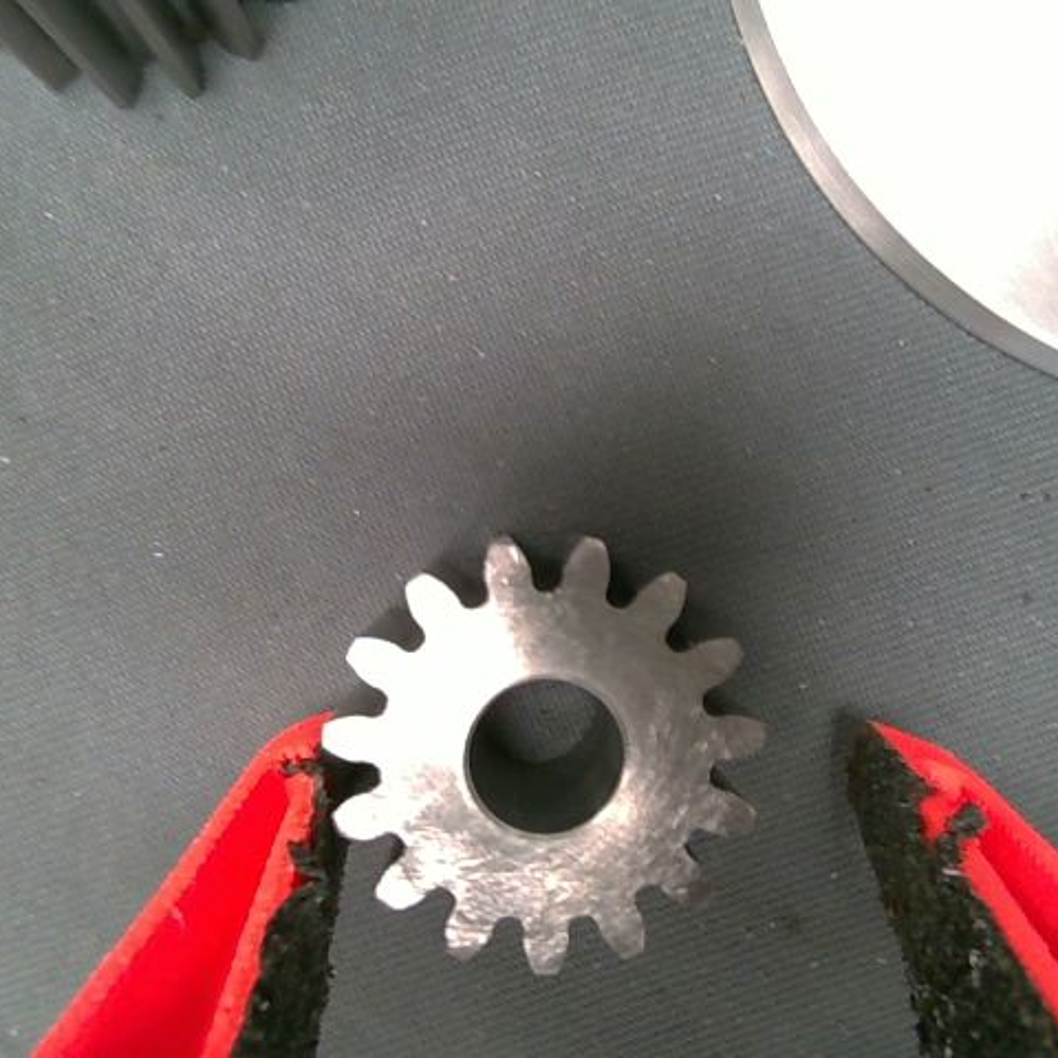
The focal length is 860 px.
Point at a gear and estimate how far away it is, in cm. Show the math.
Location: (589, 869)
Endpoints: (396, 907), (684, 597)
Size in pixels = sqrt((684 - 396)^2 + (907 - 597)^2) = 423 px
Actual size: about 4.4 cm
Depth = focal length * actual size / size in pixels = 860 * 4.4 / 423 = 8.9 cm
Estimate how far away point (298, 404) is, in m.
0.100
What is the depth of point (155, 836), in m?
0.100
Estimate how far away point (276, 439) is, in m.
0.100
